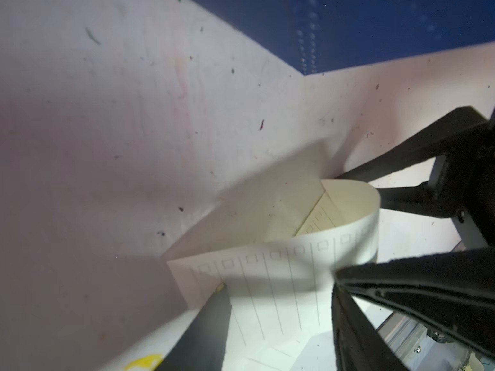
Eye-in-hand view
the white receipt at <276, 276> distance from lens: 4 inches
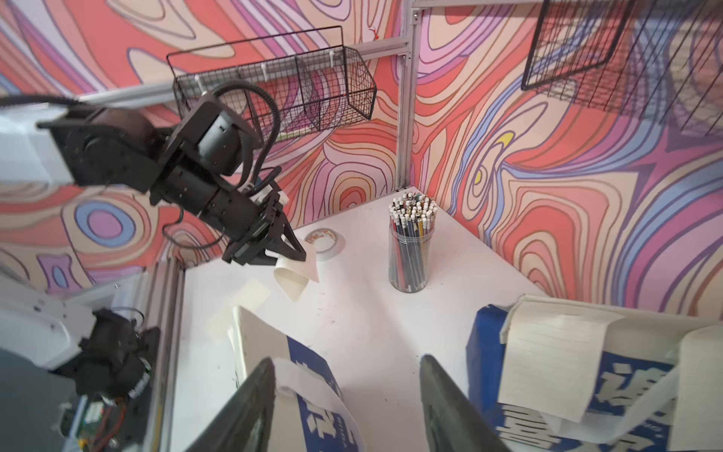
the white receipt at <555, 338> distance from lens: 9 inches
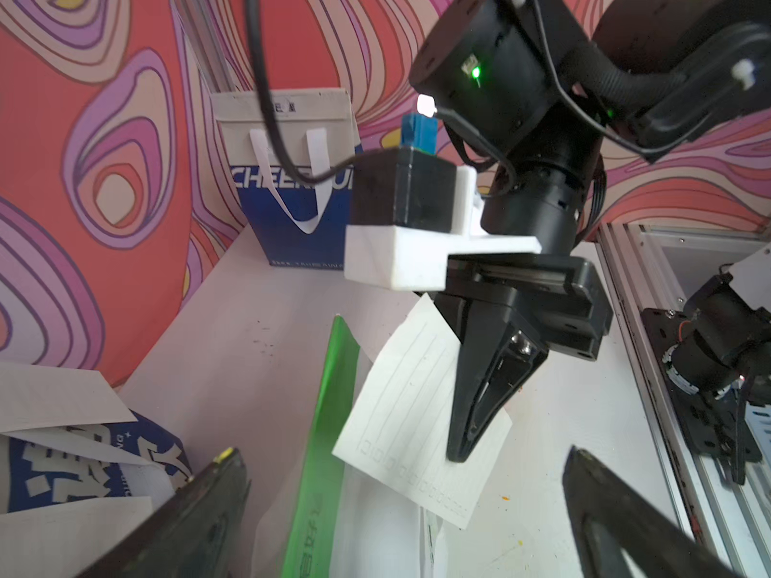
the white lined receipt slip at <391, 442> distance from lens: 6 inches
